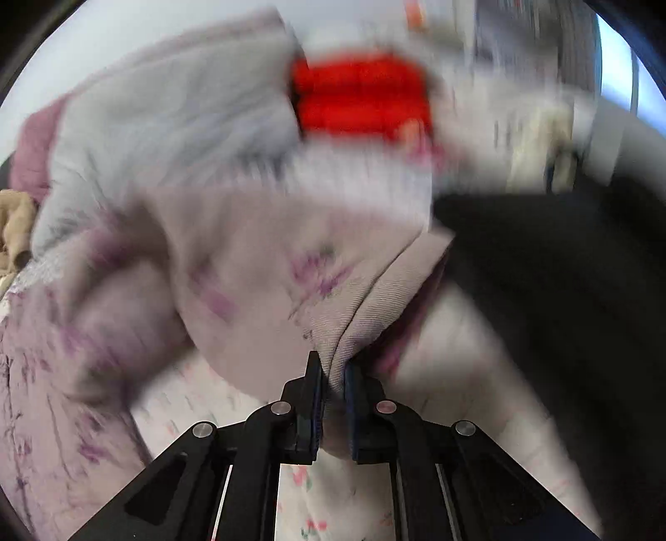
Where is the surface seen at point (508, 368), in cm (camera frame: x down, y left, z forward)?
(5.4, -12.0, 14.2)

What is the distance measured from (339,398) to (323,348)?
0.079 ft

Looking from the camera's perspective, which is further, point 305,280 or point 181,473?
point 305,280

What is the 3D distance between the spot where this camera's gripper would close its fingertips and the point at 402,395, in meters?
0.061

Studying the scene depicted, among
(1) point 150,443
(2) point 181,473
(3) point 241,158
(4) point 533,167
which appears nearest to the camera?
(2) point 181,473

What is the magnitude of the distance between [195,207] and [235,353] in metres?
0.109

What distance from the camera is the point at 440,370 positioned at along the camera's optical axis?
15.5 centimetres

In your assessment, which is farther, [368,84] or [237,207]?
[368,84]

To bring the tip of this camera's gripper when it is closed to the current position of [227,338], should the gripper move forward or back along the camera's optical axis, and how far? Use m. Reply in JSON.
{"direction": "forward", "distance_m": 0.046}

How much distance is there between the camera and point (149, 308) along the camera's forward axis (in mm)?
170

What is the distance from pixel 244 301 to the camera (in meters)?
0.171

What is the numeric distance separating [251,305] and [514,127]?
59.2 cm

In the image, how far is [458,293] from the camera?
18.3 centimetres

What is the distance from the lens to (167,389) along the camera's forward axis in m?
0.181

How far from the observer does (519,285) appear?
4.87 inches

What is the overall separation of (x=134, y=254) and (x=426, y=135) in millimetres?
586

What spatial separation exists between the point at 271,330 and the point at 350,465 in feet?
0.351

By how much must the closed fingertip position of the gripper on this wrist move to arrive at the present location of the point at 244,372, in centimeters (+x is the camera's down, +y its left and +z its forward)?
(2.2, 6.4, 3.7)

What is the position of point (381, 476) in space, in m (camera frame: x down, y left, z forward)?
(0.124, -0.031, 0.136)

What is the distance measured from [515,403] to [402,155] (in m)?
0.472

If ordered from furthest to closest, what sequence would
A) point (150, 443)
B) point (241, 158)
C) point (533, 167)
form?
1. point (241, 158)
2. point (533, 167)
3. point (150, 443)

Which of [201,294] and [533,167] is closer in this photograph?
[201,294]

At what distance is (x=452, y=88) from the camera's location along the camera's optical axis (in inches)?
18.56

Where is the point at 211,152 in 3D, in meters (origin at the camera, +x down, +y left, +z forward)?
(-0.280, 0.249, 0.425)

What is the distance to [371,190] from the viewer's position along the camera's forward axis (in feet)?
1.128

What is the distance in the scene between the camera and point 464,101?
0.461 m

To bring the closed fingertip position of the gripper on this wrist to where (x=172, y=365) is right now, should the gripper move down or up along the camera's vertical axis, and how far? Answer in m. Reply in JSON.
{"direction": "down", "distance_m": 0.033}
